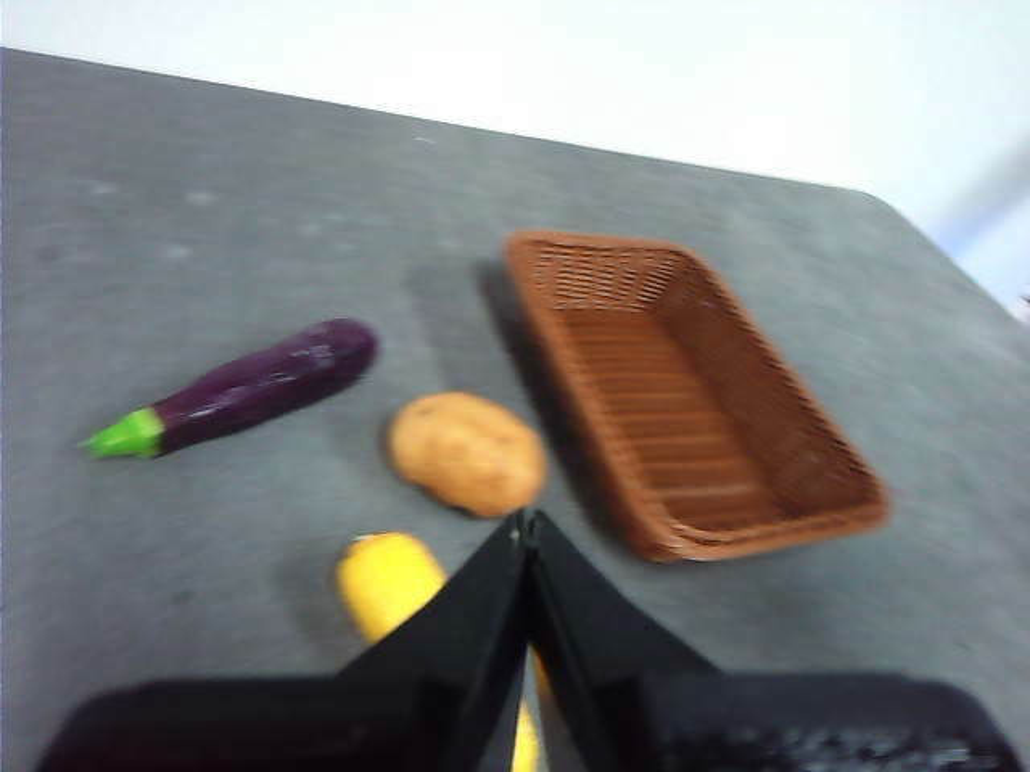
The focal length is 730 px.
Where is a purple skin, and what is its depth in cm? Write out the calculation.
Location: (319, 361)
Opposite edges: (164, 429), (374, 336)
Apparent size = sqrt((374 - 164)**2 + (429 - 336)**2) = 230 px
Real size ~ 13.4 cm
Distance from the camera = focal length * real size / apparent size = 730 * 13.4 / 230 = 42.5 cm
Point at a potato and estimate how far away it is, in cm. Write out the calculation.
Location: (459, 446)
Opposite edges: (393, 420), (541, 483)
Apparent size = sqrt((541 - 393)**2 + (483 - 420)**2) = 161 px
Real size ~ 9.2 cm
Distance from the camera = focal length * real size / apparent size = 730 * 9.2 / 161 = 41.7 cm
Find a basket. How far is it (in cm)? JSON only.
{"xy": [720, 462], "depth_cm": 54.1}
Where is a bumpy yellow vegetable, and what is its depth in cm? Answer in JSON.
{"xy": [388, 574], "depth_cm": 33.9}
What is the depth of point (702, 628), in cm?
43.3
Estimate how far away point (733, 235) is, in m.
0.847
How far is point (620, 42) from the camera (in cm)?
79.6
